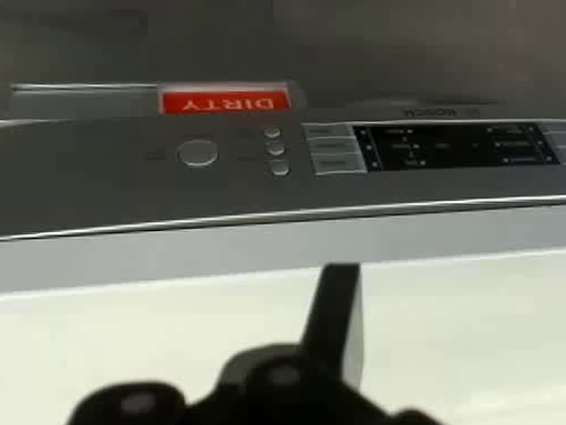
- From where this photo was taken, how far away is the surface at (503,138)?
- About 48.6 centimeters.
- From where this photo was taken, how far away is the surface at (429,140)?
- About 47.9 centimeters.
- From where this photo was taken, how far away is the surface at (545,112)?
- About 51.5 centimeters.
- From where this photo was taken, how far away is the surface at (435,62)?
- About 60.4 centimeters.
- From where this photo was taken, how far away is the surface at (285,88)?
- About 54.2 centimeters.
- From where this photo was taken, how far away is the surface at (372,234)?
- About 40.9 centimeters.
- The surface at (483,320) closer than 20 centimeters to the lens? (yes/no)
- No.
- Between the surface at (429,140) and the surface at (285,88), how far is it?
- About 11.2 centimeters.
